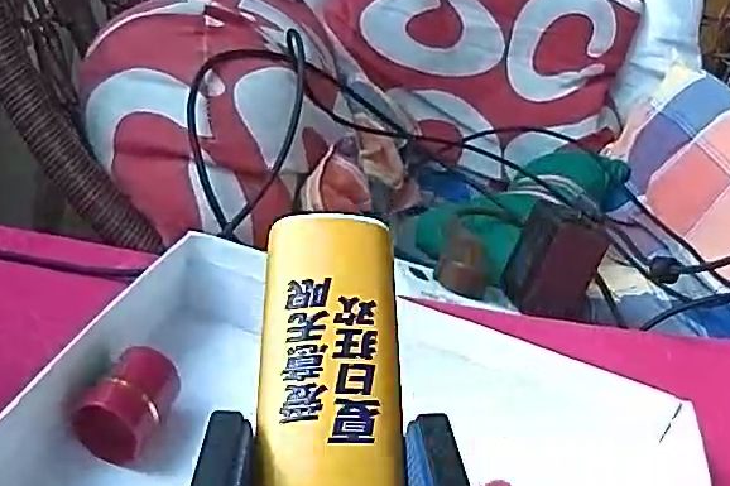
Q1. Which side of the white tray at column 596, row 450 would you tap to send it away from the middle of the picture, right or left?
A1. Left

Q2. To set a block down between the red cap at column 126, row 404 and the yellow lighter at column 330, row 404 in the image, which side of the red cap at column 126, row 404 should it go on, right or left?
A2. Right

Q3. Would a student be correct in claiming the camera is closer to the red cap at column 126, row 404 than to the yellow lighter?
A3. No

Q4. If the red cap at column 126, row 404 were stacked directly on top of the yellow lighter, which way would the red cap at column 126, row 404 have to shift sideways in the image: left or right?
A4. Right

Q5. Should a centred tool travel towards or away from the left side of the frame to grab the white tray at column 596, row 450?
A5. Away from

